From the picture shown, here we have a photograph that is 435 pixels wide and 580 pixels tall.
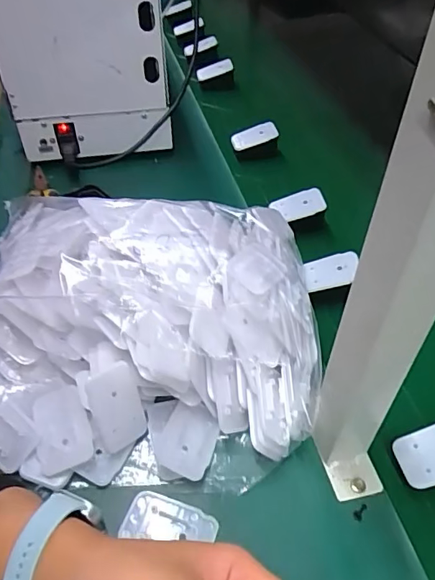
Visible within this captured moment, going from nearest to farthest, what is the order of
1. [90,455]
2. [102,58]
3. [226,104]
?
[90,455]
[102,58]
[226,104]

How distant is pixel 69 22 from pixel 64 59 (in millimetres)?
49

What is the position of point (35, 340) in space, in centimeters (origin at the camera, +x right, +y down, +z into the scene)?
(-16.3, 4.5, 43.4)

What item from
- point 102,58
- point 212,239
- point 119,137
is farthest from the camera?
point 119,137

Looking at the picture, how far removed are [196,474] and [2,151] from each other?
0.590 m

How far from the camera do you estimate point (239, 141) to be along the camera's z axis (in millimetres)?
731

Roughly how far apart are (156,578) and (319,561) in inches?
6.52

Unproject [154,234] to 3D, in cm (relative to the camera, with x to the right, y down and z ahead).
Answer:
(-5.8, -5.2, 44.7)

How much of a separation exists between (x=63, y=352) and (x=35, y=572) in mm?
190

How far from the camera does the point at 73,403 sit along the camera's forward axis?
0.417m

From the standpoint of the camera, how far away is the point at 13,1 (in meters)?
0.548

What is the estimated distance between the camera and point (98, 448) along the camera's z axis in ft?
1.325

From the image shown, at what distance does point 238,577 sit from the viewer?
10.03 inches

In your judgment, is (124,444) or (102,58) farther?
(102,58)

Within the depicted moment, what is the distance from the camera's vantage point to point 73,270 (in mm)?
425

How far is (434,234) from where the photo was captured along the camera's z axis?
0.227m

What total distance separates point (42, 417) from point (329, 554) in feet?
0.827

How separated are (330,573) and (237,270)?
24.0 centimetres

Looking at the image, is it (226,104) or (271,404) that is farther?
(226,104)

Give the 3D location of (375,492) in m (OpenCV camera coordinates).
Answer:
(0.126, 0.161, 0.385)

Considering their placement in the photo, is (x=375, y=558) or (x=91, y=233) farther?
(x=91, y=233)

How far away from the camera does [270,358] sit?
415mm

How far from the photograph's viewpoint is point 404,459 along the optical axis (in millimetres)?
390
